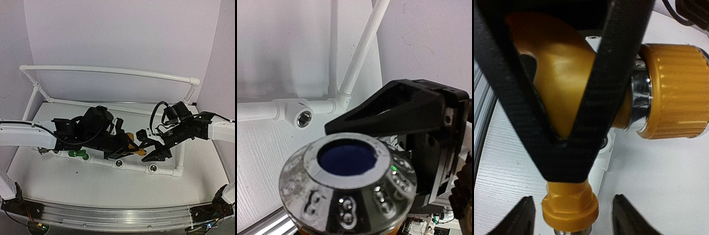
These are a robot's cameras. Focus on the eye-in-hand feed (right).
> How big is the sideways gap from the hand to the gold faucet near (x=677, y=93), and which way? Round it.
My estimate is 4 centimetres to the right.
